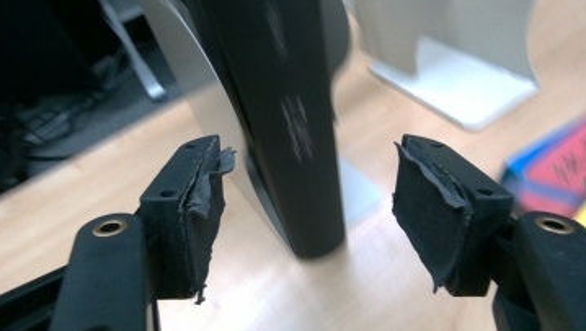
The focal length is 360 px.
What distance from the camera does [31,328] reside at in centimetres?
6.2

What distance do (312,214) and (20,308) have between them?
156mm

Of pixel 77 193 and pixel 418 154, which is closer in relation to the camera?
pixel 418 154

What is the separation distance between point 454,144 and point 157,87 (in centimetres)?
157.2

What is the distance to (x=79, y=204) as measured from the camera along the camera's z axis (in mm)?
327

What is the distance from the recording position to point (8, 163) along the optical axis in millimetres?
1283

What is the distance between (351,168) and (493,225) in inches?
8.66

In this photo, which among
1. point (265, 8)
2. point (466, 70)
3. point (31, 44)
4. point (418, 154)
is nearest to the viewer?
point (418, 154)

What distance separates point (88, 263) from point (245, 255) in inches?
8.00

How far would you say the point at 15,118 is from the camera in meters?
1.572

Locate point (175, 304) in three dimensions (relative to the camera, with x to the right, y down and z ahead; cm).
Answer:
(-8.2, 9.6, 24.2)

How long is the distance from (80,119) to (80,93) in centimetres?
12.0

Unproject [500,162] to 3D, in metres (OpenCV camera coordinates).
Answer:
(0.159, -0.002, 0.273)

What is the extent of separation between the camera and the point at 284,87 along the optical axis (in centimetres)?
14.7

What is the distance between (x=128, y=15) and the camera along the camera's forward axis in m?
1.686

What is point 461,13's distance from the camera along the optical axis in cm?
34.6

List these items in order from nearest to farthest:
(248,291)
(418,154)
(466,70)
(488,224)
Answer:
(488,224) < (418,154) < (248,291) < (466,70)

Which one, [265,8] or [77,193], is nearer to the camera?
[265,8]

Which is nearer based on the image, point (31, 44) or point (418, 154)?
point (418, 154)

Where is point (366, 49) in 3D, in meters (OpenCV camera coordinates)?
(0.074, -0.117, 0.360)

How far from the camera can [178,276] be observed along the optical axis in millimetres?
79

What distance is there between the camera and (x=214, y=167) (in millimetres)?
98

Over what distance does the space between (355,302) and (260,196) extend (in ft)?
0.296
